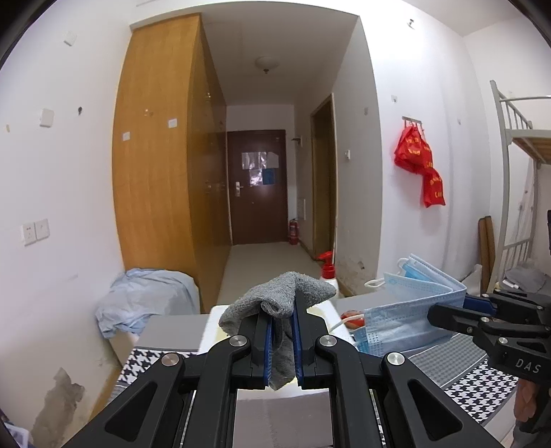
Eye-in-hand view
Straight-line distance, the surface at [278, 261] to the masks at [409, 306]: 302 centimeters.
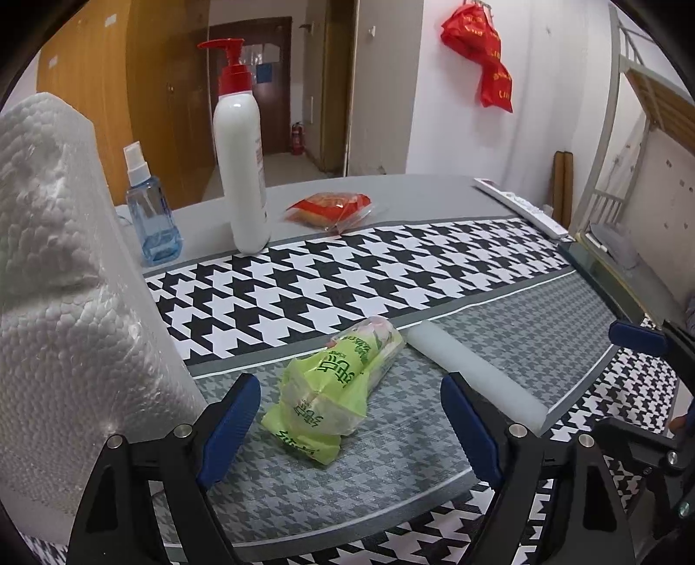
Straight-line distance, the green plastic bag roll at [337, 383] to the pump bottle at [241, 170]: 18 centimeters.
